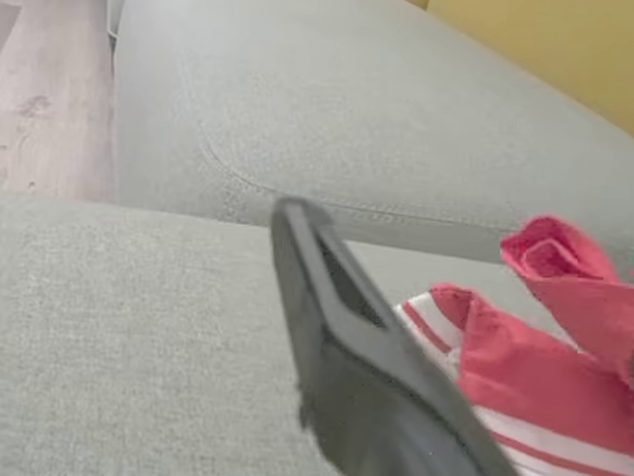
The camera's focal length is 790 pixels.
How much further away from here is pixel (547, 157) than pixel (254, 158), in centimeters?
around 13.3 cm
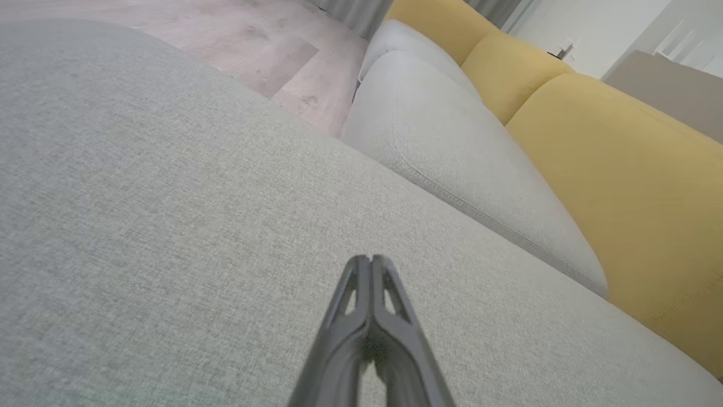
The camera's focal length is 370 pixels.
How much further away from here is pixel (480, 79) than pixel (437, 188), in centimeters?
around 152.3 cm
